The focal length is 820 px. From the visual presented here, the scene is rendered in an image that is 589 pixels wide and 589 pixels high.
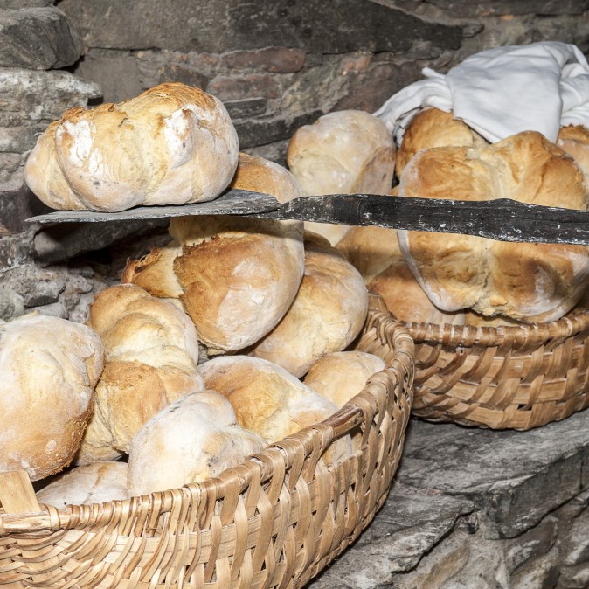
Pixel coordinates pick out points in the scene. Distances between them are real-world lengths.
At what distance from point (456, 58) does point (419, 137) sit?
63cm

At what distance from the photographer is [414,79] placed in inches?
83.2

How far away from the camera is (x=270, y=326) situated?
1.29m

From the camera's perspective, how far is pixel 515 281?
1.43 m

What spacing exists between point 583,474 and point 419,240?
554mm

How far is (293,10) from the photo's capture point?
1.78 m

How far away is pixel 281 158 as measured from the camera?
1.86m

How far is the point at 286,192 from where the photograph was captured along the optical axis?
1348mm

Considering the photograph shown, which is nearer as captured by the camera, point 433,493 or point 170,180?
point 170,180

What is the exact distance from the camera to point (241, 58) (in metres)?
1.73

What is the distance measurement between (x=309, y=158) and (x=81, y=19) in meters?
0.50

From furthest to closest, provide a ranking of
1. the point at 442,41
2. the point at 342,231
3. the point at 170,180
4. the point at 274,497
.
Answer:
the point at 442,41 > the point at 342,231 > the point at 170,180 > the point at 274,497

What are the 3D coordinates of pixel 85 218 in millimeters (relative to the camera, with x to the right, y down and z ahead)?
(-295, -107, 1164)

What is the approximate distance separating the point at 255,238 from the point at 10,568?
1.92 ft

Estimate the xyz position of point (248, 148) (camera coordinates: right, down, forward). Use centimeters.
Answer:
(-10, -32, 178)

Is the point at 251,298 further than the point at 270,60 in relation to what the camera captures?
No

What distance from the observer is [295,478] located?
1.01 meters

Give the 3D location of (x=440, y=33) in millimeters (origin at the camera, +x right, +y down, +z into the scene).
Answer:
(381, -679, 2128)

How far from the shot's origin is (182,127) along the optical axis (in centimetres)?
115

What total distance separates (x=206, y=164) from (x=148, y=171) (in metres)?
0.09

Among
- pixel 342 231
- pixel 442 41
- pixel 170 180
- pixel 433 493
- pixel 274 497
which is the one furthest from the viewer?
pixel 442 41

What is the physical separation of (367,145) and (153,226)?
0.46 m

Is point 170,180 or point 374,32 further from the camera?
point 374,32
